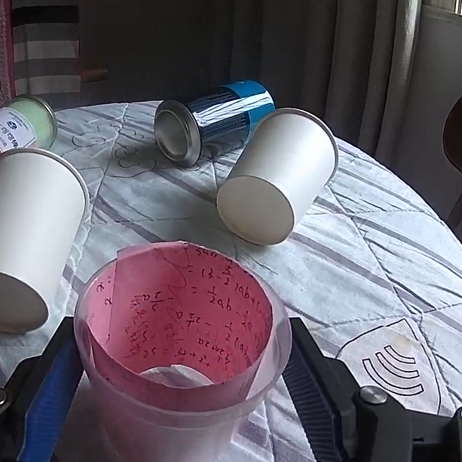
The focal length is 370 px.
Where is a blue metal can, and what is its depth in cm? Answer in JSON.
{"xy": [218, 118], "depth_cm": 30.8}
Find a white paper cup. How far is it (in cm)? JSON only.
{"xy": [32, 204], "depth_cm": 17.8}
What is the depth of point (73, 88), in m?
1.010
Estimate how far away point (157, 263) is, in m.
0.129
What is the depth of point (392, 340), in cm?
16.6
